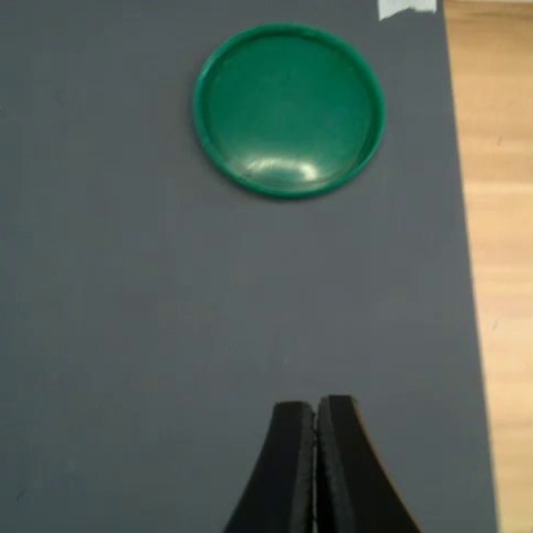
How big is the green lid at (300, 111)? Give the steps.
Physical size ≈ 8.9 cm
Opposite edges: (193, 111), (384, 111)
Apparent size = 384 - 193 = 191 px
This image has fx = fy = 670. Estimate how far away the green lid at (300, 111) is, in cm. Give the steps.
Depth = focal length * physical size / apparent size = 670 * 8.9 / 191 = 31.2 cm
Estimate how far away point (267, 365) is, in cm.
28.0
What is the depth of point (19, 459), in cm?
26.0
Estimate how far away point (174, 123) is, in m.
0.313
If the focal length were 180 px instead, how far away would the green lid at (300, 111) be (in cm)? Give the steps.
Depth = focal length * physical size / apparent size = 180 * 8.9 / 191 = 8.4 cm
